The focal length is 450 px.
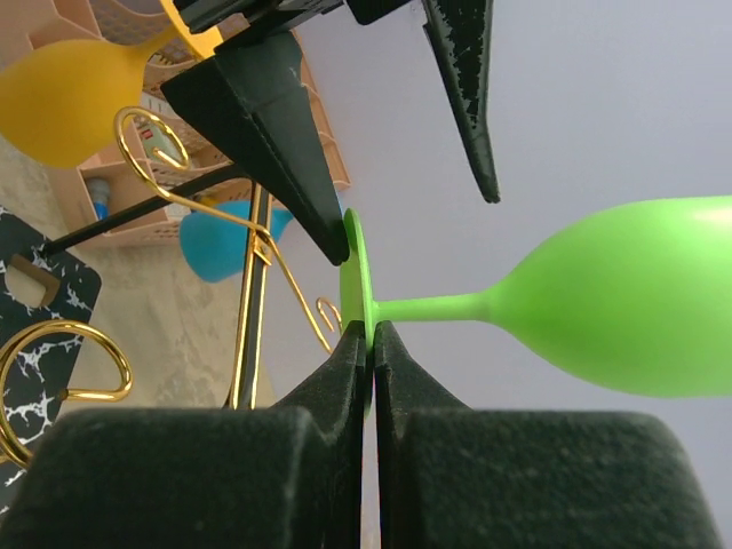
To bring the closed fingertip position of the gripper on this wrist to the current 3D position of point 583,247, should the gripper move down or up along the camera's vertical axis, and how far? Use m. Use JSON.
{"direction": "up", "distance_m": 0.027}

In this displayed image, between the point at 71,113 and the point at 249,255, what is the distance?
184 millimetres

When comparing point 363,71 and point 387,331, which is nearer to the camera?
point 387,331

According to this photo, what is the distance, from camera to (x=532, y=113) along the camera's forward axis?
27.97 inches

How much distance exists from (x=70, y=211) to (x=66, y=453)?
1.932ft

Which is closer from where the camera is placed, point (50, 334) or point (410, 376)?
point (410, 376)

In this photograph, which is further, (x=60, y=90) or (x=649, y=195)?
(x=649, y=195)

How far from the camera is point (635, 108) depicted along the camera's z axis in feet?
2.225

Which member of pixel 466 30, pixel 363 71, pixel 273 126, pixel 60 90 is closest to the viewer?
pixel 466 30

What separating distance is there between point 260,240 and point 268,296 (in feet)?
1.690

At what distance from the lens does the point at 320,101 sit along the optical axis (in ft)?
2.495

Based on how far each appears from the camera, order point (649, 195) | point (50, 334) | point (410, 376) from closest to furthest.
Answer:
point (410, 376)
point (50, 334)
point (649, 195)

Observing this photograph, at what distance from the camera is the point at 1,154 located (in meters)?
0.471

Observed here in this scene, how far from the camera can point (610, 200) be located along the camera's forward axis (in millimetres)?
703

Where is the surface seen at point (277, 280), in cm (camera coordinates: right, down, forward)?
(-17.6, 0.0, 82.3)

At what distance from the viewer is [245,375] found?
0.260 m

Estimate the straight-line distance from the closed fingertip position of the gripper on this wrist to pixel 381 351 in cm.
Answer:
3.8

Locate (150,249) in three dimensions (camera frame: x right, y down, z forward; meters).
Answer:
(-0.322, -0.044, 0.644)

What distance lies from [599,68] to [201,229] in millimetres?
631

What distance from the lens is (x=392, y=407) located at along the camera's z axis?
0.077m

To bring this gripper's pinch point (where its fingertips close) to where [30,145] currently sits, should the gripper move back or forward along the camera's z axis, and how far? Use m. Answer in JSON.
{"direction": "forward", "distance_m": 0.202}

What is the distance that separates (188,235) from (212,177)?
0.100 m

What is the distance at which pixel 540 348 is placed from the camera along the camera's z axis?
16.7cm

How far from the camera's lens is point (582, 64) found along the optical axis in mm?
686

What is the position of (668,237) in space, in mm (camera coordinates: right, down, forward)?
(98, -14, 147)

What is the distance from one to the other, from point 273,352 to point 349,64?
0.528 m

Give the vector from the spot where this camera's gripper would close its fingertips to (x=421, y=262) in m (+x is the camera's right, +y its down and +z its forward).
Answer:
(0.083, -0.047, 0.623)
